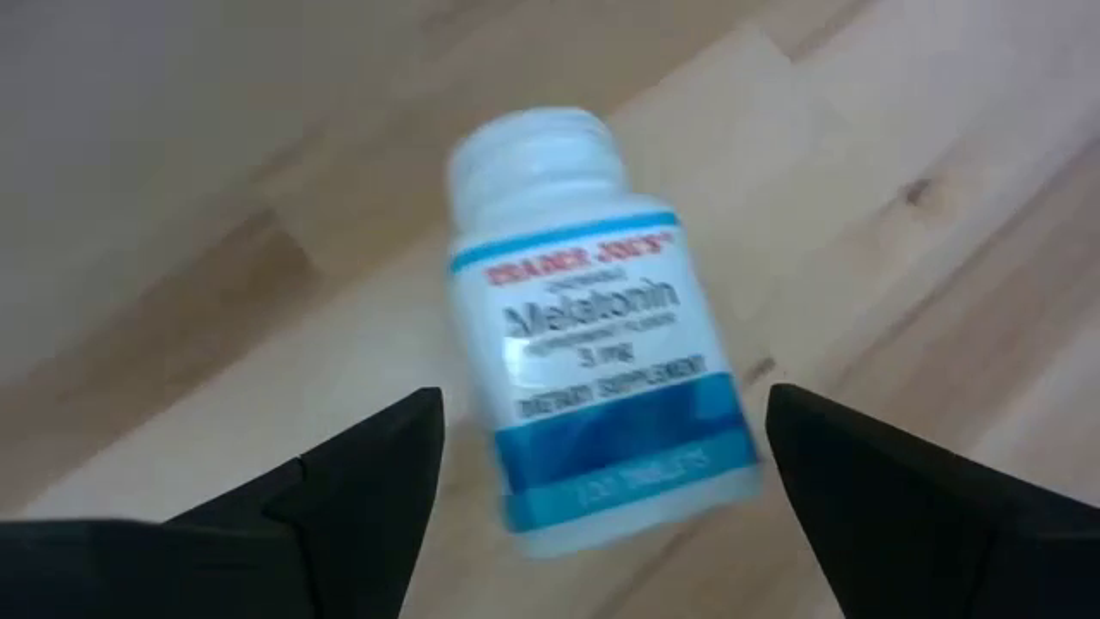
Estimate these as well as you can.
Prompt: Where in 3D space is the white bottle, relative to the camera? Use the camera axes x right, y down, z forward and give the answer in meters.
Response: (0.009, 0.010, 0.101)

